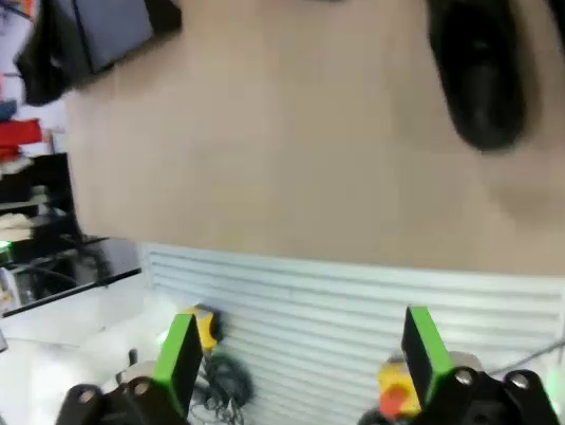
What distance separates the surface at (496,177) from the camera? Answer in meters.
approximately 0.346 m
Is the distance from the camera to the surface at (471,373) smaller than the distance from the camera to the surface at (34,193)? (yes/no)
yes
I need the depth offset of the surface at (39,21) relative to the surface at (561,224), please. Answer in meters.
approximately 0.335 m
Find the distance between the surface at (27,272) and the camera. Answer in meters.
approximately 2.835 m
